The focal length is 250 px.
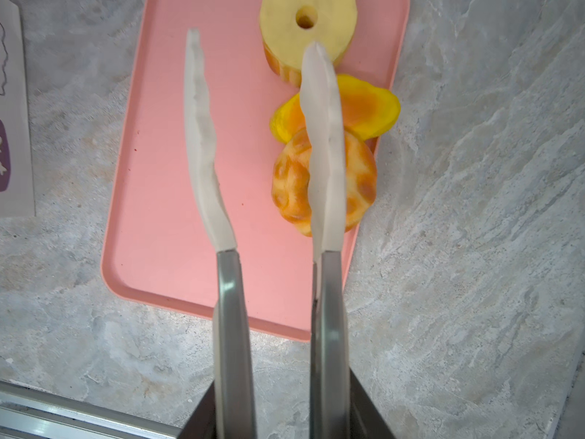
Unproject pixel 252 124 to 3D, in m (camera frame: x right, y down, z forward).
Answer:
(-0.045, -0.096, 0.278)

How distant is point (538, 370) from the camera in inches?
11.63

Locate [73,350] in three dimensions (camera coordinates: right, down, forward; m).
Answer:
(-0.260, 0.144, 0.273)

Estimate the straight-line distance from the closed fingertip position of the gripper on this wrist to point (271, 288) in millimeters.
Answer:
190

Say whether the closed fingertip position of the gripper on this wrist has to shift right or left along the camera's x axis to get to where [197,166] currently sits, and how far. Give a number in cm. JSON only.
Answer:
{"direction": "left", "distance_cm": 2.8}

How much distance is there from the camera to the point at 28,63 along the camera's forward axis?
0.894ft

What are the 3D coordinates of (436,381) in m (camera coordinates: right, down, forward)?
(0.173, 0.182, 0.290)

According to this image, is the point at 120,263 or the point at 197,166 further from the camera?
the point at 120,263

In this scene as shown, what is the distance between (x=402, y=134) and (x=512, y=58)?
0.464 feet

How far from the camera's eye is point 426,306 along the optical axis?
29.0cm

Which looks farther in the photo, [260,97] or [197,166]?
[260,97]

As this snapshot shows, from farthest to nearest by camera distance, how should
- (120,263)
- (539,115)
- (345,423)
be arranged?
(539,115)
(120,263)
(345,423)

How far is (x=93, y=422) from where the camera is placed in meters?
0.271

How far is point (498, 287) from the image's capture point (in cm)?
29.4

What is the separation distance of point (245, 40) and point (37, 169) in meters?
0.268

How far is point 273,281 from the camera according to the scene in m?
0.279

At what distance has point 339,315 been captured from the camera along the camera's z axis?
7.4cm

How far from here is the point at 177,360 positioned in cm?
27.7

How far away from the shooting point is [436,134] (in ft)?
0.954

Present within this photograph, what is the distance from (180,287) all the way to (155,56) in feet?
0.781

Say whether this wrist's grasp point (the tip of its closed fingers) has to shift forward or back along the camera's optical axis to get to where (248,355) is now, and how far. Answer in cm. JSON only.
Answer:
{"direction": "back", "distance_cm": 2.2}

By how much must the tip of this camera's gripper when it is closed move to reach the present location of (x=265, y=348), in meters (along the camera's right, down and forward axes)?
(-0.028, 0.086, 0.191)

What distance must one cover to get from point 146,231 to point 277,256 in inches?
5.91

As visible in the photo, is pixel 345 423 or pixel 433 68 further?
pixel 433 68

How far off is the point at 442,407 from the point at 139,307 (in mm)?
380

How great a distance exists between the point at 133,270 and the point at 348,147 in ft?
0.861

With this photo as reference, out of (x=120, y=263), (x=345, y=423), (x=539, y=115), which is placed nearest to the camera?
(x=345, y=423)
